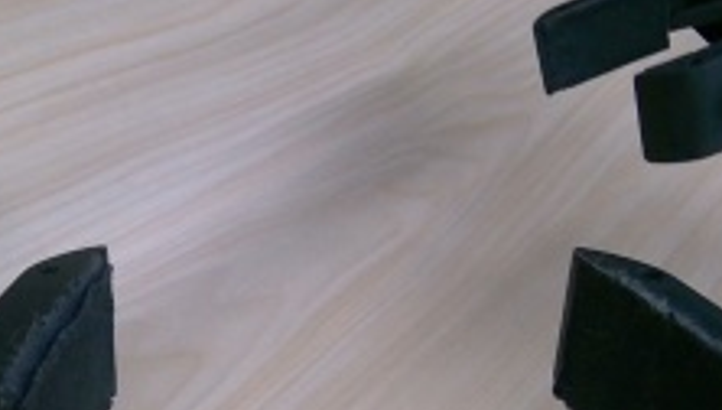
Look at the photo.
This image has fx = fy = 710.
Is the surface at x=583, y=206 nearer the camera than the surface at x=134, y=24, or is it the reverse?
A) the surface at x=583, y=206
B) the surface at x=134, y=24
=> B
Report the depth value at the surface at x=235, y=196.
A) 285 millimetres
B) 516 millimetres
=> A
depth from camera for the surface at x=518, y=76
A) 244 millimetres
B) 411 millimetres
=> B
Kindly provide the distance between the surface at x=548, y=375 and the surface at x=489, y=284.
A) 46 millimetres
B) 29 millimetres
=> A
